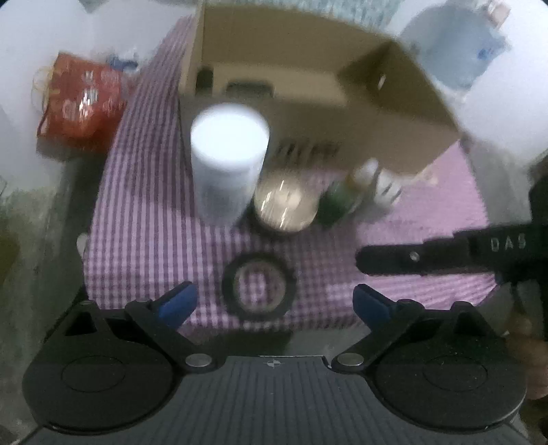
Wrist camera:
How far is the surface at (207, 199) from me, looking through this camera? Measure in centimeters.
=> around 18 cm
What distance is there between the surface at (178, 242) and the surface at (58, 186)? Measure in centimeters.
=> around 76 cm
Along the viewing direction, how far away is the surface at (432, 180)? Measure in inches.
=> around 13 in
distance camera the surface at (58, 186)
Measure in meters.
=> around 0.62 m
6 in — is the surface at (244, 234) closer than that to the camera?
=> nope
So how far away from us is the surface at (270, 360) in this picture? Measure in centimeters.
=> around 6 cm
